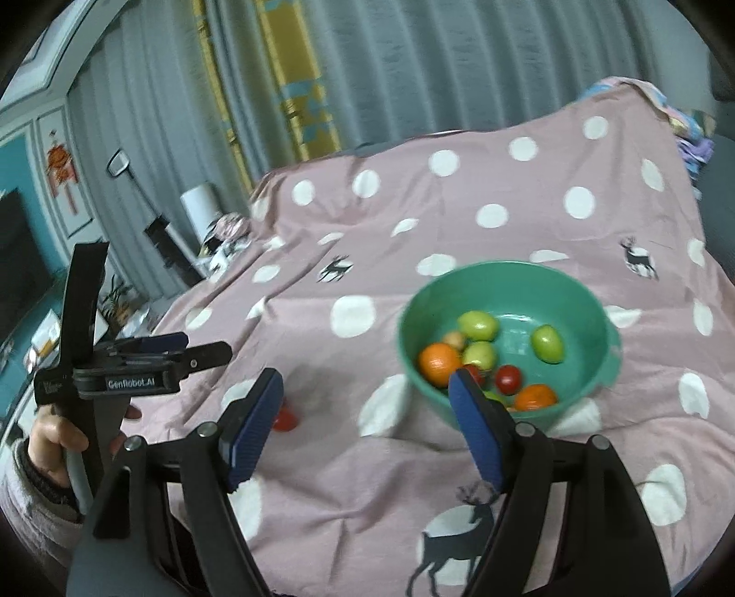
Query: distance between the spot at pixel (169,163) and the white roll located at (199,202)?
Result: approx. 474 millimetres
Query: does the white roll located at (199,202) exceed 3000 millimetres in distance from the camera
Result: no
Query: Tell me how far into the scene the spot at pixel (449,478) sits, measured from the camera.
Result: approx. 188 millimetres
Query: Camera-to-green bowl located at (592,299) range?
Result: approx. 210 millimetres
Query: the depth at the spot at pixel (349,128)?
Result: approx. 958 millimetres
